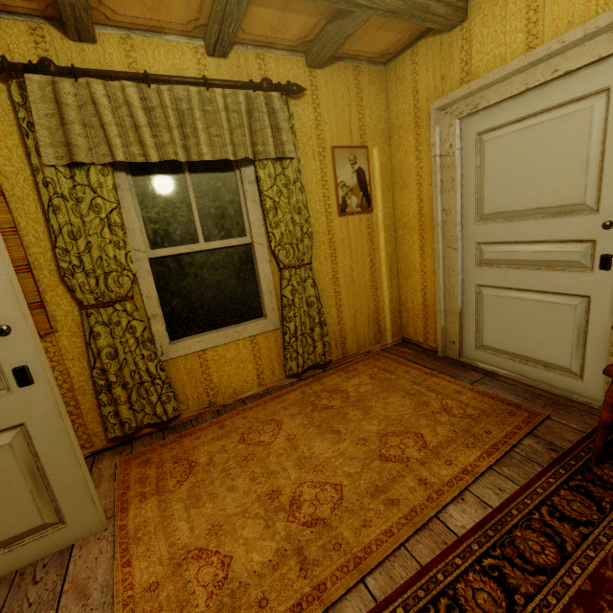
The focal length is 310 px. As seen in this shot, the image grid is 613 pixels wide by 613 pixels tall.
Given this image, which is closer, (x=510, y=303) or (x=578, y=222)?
(x=578, y=222)

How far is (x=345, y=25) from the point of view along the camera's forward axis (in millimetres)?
2170

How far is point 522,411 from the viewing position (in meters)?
2.18

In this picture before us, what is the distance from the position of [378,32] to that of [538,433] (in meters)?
3.23

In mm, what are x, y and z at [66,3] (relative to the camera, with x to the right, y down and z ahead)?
(-1298, -1640, 1658)

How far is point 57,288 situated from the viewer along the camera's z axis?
6.93ft

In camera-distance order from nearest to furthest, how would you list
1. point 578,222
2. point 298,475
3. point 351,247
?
point 298,475 < point 578,222 < point 351,247

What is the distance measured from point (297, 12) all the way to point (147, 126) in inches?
51.7

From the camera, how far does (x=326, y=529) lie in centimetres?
153

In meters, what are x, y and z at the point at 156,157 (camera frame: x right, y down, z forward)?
(-1.04, -1.03, 2.12)

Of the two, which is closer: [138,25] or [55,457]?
[55,457]

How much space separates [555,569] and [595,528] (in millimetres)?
322

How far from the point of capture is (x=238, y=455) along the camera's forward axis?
2.13 m

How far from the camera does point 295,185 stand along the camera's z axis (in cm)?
263

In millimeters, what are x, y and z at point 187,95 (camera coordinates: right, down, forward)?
(-830, -1470, 2133)

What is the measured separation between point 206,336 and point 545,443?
2512 millimetres

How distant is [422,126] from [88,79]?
8.48 ft

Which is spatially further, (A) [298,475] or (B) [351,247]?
(B) [351,247]

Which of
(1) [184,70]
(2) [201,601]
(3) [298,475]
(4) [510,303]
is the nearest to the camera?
(2) [201,601]

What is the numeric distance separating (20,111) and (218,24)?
4.34 ft

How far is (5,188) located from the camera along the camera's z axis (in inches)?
75.3

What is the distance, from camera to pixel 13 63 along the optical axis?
1.75 meters

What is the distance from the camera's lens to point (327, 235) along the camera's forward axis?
119 inches
